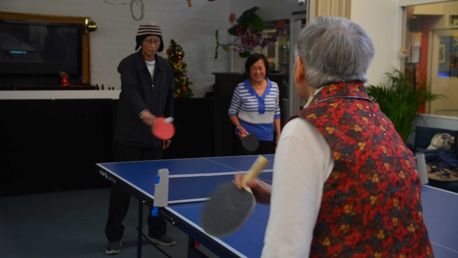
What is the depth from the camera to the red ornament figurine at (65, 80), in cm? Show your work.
Opposite edges: (64, 72), (65, 86)
True span parallel to the image plane: about 19.0 cm
Span in pixels = sqrt((65 - 64)^2 + (86 - 72)^2) = 14 px
Focal length: about 570 px
Distance = focal length * true span / span in pixels = 570 * 19.0 / 14 = 773.6 cm
